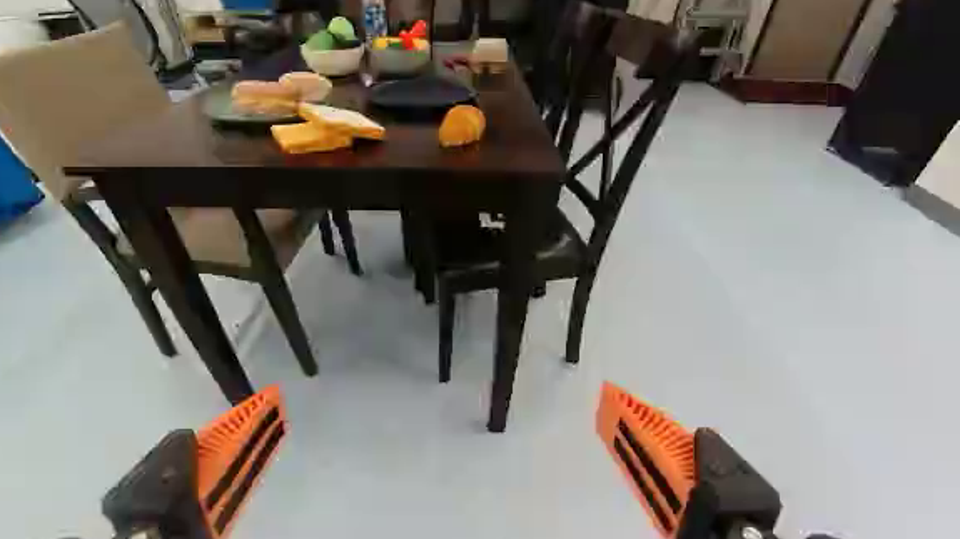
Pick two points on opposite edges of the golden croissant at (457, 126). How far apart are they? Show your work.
Real size ≈ 8.0 cm
Edges: (439, 126), (485, 126)
Size in pixels = 485 − 439 = 46 px
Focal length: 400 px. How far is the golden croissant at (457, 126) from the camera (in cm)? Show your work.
Depth = focal length × real size ÷ size in pixels = 400 × 8.0 ÷ 46 = 69.6 cm
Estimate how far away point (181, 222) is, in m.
1.044
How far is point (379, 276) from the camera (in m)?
1.570
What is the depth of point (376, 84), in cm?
99.0
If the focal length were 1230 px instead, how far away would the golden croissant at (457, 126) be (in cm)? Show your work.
Depth = focal length × real size ÷ size in pixels = 1230 × 8.0 ÷ 46 = 213.9 cm
